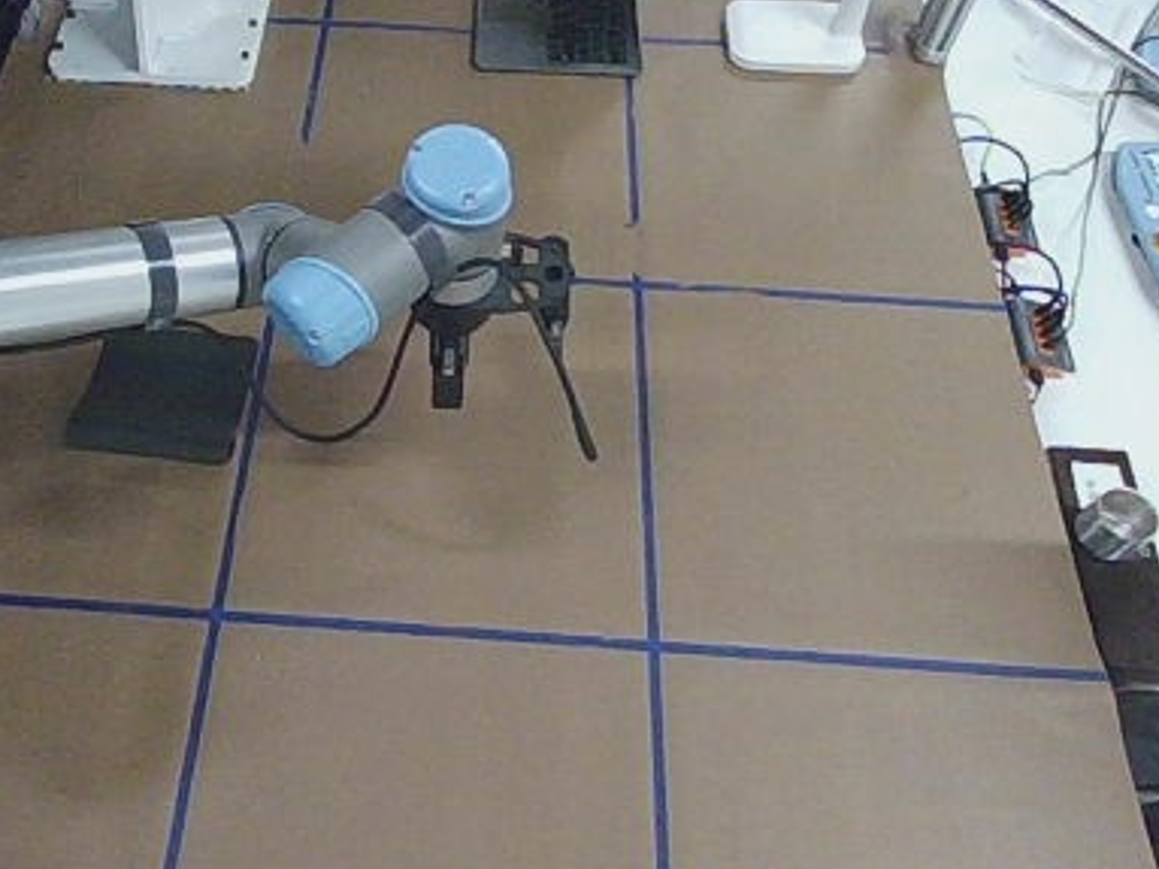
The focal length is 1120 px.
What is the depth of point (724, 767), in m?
0.949
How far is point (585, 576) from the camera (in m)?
1.045
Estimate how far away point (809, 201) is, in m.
1.307
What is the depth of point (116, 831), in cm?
91.9
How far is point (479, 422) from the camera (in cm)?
113.5
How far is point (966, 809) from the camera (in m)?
0.928
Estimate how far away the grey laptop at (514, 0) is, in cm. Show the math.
Opposite edges: (476, 0), (552, 0)
True span ≈ 10.1 cm
Span in pixels = 552 - 476 = 76 px
Distance = focal length * true span / span in pixels = 1120 * 10.1 / 76 = 148.8 cm
